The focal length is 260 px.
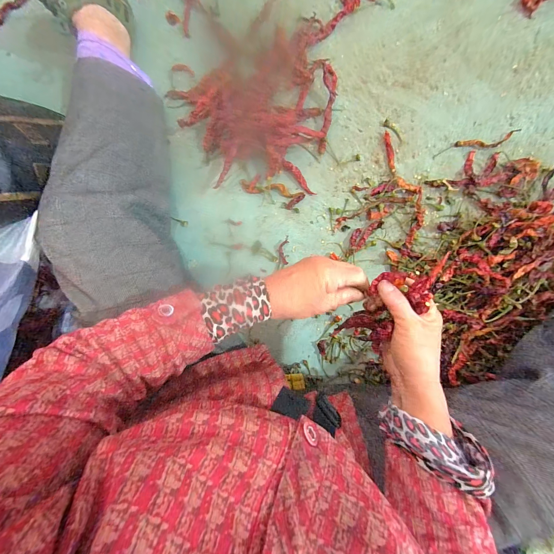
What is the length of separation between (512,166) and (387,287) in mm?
352

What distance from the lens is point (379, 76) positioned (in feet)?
1.436

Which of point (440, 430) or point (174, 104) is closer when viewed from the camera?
point (440, 430)

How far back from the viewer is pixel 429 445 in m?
0.236

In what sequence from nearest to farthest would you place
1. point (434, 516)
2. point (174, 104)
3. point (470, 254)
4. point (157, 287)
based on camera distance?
1. point (434, 516)
2. point (157, 287)
3. point (470, 254)
4. point (174, 104)

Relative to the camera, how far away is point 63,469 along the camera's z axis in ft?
0.459

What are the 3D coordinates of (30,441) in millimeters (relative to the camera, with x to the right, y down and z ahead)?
(-133, 89, 141)

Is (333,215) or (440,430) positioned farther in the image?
(333,215)

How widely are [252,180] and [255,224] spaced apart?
0.076 m

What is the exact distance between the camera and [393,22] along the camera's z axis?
429 millimetres

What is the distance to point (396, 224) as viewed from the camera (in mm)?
437

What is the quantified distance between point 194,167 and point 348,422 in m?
0.469

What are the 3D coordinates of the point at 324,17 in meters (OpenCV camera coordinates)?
(0.078, -0.428, 0.433)

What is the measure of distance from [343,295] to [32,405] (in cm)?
26.2

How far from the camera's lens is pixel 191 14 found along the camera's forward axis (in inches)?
18.02

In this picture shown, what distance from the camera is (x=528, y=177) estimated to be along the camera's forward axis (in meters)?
0.412

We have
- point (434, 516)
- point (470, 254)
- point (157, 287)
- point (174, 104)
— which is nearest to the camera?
point (434, 516)

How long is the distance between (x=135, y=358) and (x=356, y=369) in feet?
1.137

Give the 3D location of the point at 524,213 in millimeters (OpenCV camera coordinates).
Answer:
(363, -93, 384)

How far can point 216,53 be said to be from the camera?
45.7cm

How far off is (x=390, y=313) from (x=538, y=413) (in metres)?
0.179

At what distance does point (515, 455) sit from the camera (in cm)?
25.2

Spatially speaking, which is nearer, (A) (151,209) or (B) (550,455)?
(B) (550,455)
